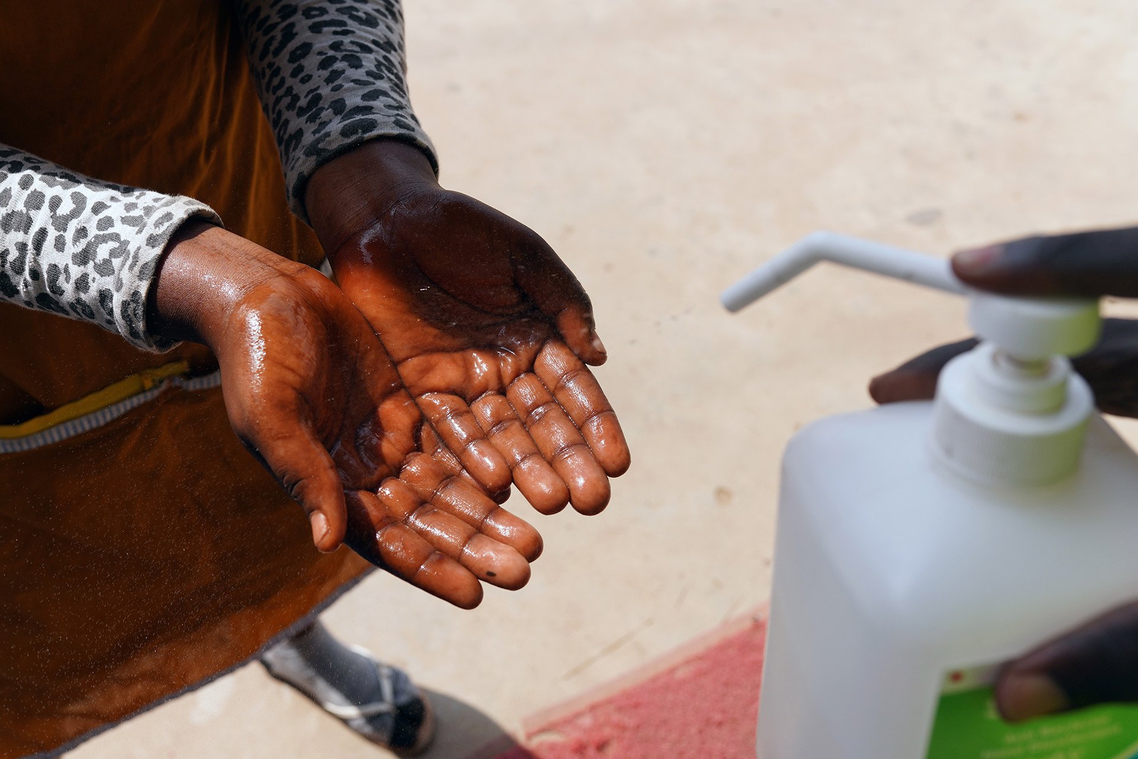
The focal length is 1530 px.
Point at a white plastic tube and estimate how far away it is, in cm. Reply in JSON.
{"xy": [846, 258], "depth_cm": 38.2}
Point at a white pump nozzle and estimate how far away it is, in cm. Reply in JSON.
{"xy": [988, 382], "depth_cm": 37.0}
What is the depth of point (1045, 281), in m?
0.358
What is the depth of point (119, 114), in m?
0.547
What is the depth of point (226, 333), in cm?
51.4
